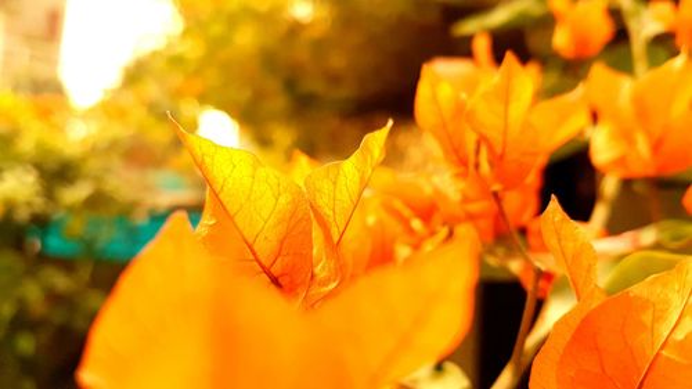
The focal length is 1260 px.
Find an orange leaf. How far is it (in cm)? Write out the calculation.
Pixel: (256, 212)
Edges: (180, 128), (307, 284)
Size in the image = √((307 - 180)² + (284 - 128)²) = 201 px
Real size ≈ 3.4 cm
Depth = focal length × real size / size in the image = 1260 × 3.4 / 201 = 21.3 cm
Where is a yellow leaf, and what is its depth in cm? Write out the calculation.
Pixel: (339, 205)
Edges: (307, 302), (389, 122)
Size in the image = √((389 - 307)² + (302 - 122)²) = 198 px
Real size ≈ 3.3 cm
Depth = focal length × real size / size in the image = 1260 × 3.3 / 198 = 21.0 cm
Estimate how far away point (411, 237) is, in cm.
28.5
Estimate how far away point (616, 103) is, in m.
0.303
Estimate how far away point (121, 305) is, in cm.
16.6
